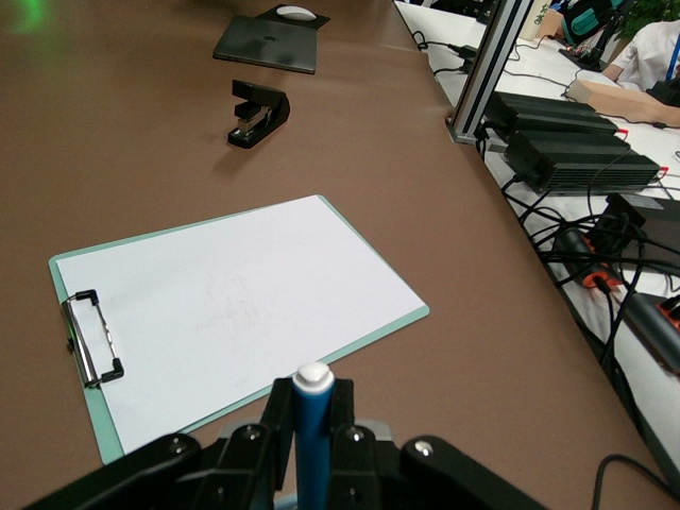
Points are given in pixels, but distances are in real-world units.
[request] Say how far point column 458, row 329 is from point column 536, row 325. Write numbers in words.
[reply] Ten centimetres
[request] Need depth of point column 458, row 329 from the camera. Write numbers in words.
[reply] Forty-two centimetres
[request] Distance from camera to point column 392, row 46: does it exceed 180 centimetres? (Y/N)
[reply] N
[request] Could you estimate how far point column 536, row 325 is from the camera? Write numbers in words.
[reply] Forty-five centimetres
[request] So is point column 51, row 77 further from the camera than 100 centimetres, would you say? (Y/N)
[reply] N
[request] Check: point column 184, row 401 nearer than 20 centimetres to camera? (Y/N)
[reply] N
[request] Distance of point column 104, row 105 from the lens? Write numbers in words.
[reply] Sixty-one centimetres
